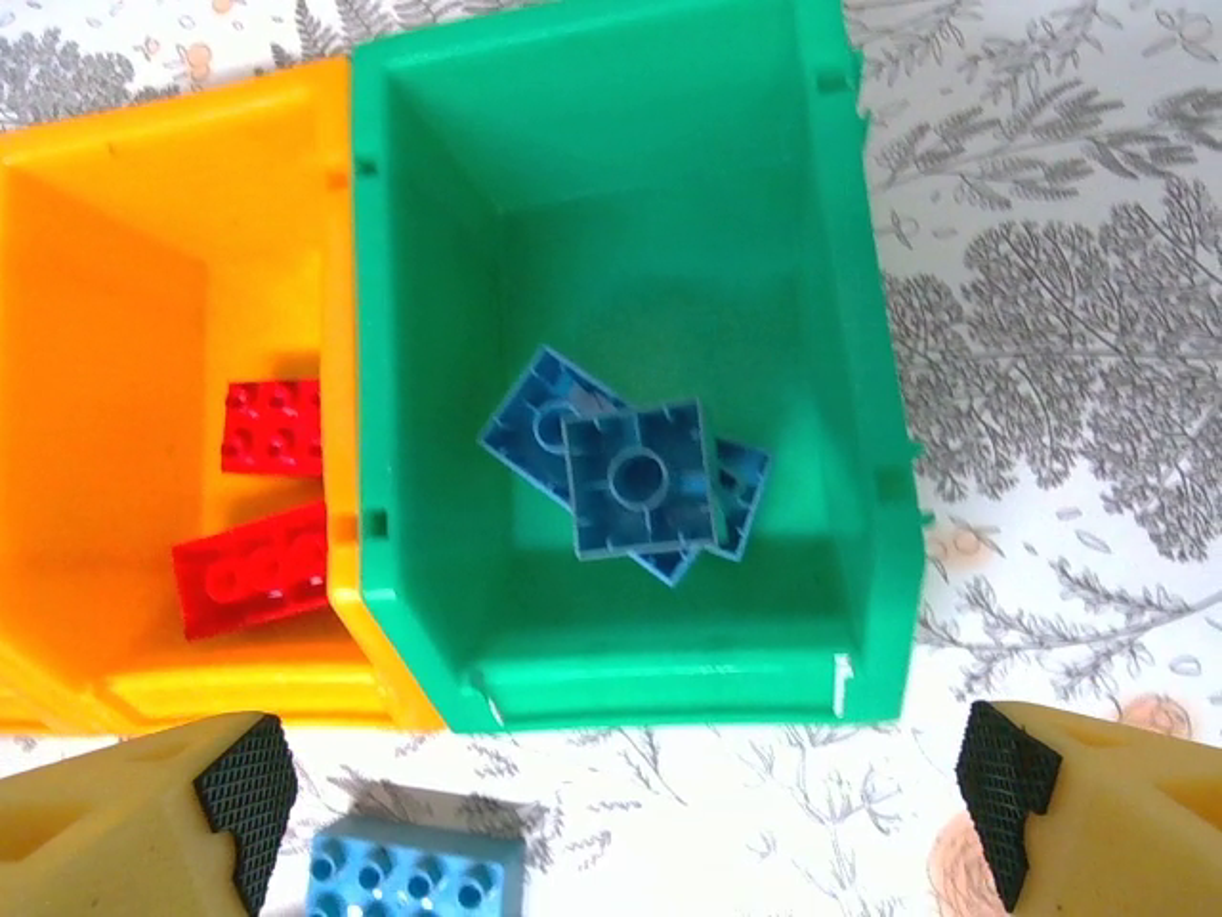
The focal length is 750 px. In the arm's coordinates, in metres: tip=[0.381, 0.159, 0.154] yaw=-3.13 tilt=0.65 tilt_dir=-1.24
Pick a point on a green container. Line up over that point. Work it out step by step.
Green container: pixel (632, 688)
Going straight down, the gripper lands at: (712, 665)
Gap right in the image ≈ -0.021 m
Gap up in the image ≈ -0.007 m
Image right, in the arm's axes = (cos(yaw), sin(yaw)) = (cos(-3.13), sin(-3.13)) = (-1.000, -0.012)
Image up, in the arm's axes = (-sin(yaw), cos(yaw)) = (0.012, -1.000)
Move = gap right × image right + gap up × image up = -0.021 × (-1.000, -0.012) + (-0.007) × (0.012, -1.000) = (0.021, 0.007) m
Goal = tip + move = (0.381, 0.159) + (0.021, 0.007) = (0.402, 0.166) m
Length of the move = √(0.021² + 0.007²) = 0.022 m
Lined up before the move (within 0.02 m)? 0.022 ≥ 0.02, so no
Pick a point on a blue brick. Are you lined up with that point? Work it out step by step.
Blue brick: pixel (411, 875)
Going straight down, the gripper lands at: (712, 665)
Gap right in the image ≈ -0.093 m
Gap up in the image ≈ -0.062 m
Image right, in the arm's axes = (cos(yaw), sin(yaw)) = (cos(-3.13), sin(-3.13)) = (-1.000, -0.012)
Image up, in the arm's axes = (-sin(yaw), cos(yaw)) = (0.012, -1.000)
Move = gap right × image right + gap up × image up = -0.093 × (-1.000, -0.012) + (-0.062) × (0.012, -1.000) = (0.092, 0.063) m
Goal = tip + move = (0.381, 0.159) + (0.092, 0.063) = (0.473, 0.222) m
Length of the move = √(0.092² + 0.063²) = 0.112 m
Lined up (within 0.02 m)? 0.112 ≥ 0.02, so no
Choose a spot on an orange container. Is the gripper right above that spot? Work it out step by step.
Orange container: pixel (115, 230)
Going straight down, the gripper lands at: (712, 665)
Gap right in the image ≈ -0.189 m
Gap up in the image ≈ 0.138 m
Image right, in the arm's axes = (cos(yaw), sin(yaw)) = (cos(-3.13), sin(-3.13)) = (-1.000, -0.012)
Image up, in the arm's axes = (-sin(yaw), cos(yaw)) = (0.012, -1.000)
Move = gap right × image right + gap up × image up = -0.189 × (-1.000, -0.012) + 0.138 × (0.012, -1.000) = (0.191, -0.136) m
Goal = tip + move = (0.381, 0.159) + (0.191, -0.136) = (0.572, 0.023) m
Length of the move = √(0.191² + (-0.136)²) = 0.234 m
Lined up (within 0.02 m)? 0.234 ≥ 0.02, so no
